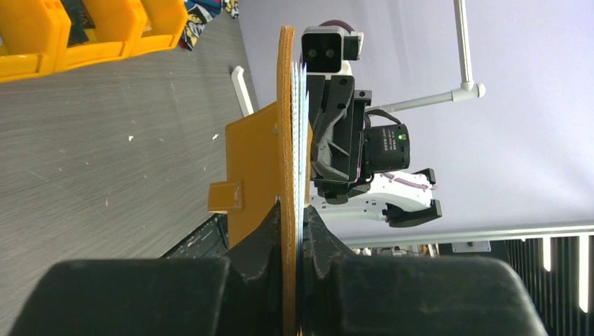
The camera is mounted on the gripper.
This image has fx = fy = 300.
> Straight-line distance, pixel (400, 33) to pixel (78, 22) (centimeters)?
about 71.2 cm
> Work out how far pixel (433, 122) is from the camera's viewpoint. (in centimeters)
about 83.9 cm
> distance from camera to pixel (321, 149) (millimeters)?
about 223 mm
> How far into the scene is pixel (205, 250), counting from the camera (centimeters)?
about 58.6 cm
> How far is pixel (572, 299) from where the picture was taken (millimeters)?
about 3773 mm
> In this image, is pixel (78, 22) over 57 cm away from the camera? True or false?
false
